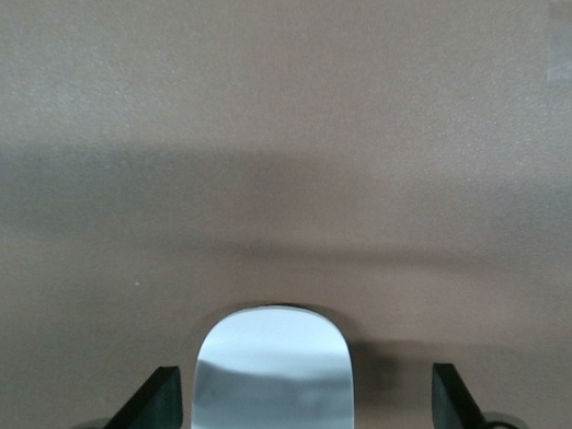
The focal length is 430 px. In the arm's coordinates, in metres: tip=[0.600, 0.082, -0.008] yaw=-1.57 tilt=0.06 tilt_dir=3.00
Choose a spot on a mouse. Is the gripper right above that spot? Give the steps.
Mouse: pixel (272, 384)
Where the gripper would land: (308, 373)
Error right in the picture ≈ -0.012 m
Error up in the picture ≈ 0.003 m
Picture right, in the arm's axes = (cos(yaw), sin(yaw)) = (cos(-1.57), sin(-1.57)) = (0.001, -1.000)
Picture up, in the arm's axes = (-sin(yaw), cos(yaw)) = (1.000, 0.001)
Move = error right × picture right + error up × picture up = -0.012 × (0.001, -1.000) + 0.003 × (1.000, 0.001) = (0.003, 0.012) m
New position = tip + move = (0.600, 0.082) + (0.003, 0.012) = (0.603, 0.094) m
Length of the move = √(0.003² + 0.012²) = 0.012 m
Lined up (within 0.02 m)? 0.012 < 0.02, so yes
